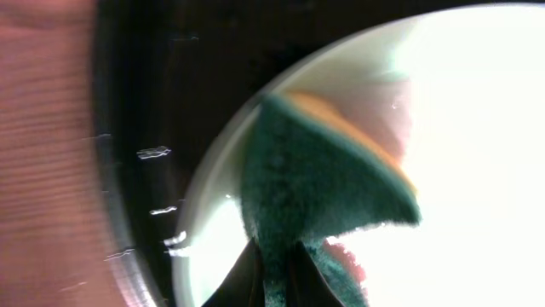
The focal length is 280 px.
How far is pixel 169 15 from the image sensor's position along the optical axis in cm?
9.8

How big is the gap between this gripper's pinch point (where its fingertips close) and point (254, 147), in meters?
0.04

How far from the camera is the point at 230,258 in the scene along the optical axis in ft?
0.37

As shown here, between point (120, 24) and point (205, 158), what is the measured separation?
5.9 cm

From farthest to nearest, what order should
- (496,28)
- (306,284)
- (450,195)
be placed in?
(450,195) → (496,28) → (306,284)

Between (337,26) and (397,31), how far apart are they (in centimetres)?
2.0

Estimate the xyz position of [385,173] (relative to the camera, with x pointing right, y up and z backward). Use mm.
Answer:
(41, -7, -104)

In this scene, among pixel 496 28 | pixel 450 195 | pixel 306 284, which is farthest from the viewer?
pixel 450 195

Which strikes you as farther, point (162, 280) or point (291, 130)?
point (162, 280)

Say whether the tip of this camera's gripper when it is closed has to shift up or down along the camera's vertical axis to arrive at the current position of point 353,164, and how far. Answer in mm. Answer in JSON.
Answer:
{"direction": "up", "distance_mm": 30}

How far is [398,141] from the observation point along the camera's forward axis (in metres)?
0.11

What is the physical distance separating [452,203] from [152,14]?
0.460ft

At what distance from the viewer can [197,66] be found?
10.2 cm

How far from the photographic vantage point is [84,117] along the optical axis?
0.372 feet

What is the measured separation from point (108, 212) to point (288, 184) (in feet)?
0.29

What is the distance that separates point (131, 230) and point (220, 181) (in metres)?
0.05

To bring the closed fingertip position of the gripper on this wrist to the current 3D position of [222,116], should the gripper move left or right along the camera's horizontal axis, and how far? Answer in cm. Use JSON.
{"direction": "left", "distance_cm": 1.9}

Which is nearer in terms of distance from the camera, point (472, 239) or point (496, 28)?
point (496, 28)

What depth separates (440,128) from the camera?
107mm

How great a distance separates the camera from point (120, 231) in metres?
0.12

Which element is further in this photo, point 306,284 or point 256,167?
point 256,167

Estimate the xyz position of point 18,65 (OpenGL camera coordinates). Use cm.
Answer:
(-10.2, 3.5, -10.9)

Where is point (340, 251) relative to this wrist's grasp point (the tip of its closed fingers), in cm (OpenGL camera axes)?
(2.8, -0.7, -1.9)

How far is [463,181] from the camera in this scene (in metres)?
0.11

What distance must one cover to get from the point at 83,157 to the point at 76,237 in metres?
0.04

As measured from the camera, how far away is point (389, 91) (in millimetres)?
104

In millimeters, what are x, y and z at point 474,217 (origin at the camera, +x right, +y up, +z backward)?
(86, -27, -118)
